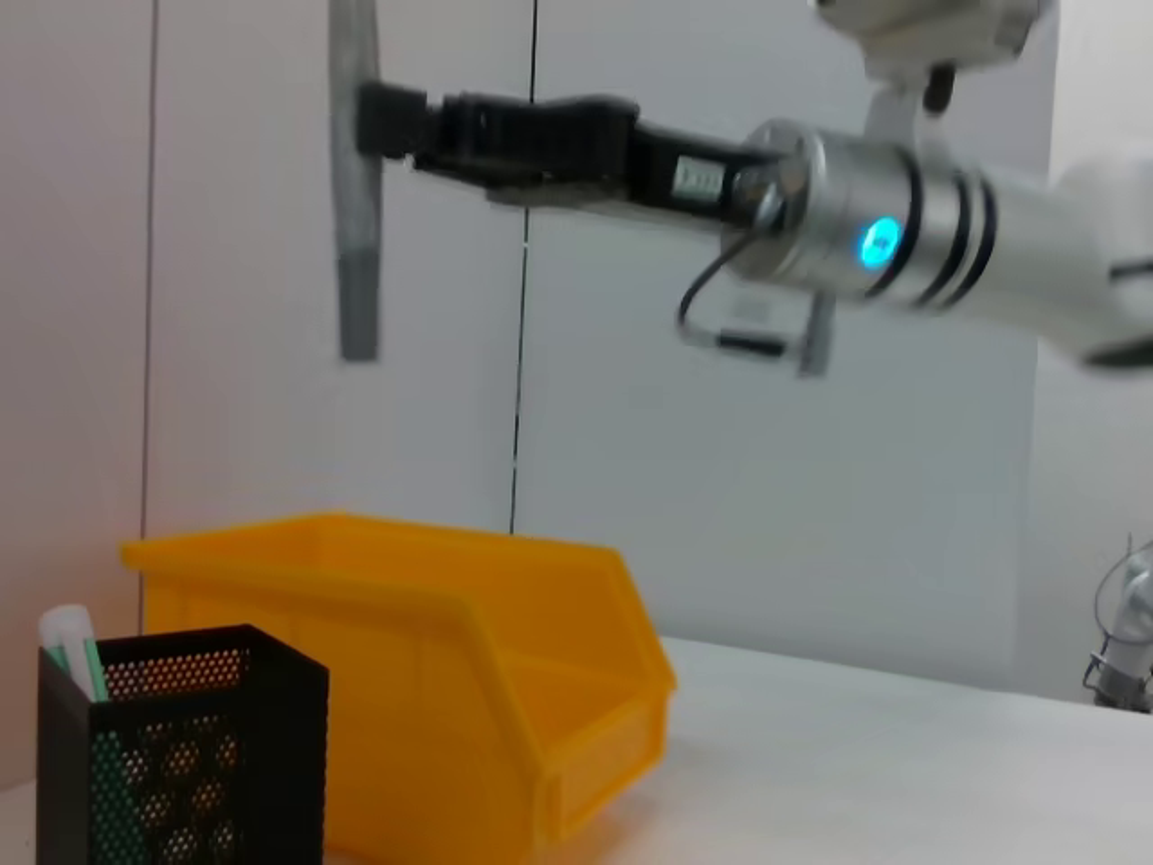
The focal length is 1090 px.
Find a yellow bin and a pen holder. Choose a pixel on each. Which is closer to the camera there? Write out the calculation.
Yellow bin: at (501, 674), depth ≈ 40.9 cm
Pen holder: at (199, 764), depth ≈ 31.9 cm
Compare the depths: 31.9 < 40.9
Closer: pen holder
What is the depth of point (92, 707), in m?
0.302
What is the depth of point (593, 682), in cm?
52.8
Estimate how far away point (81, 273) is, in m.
0.535
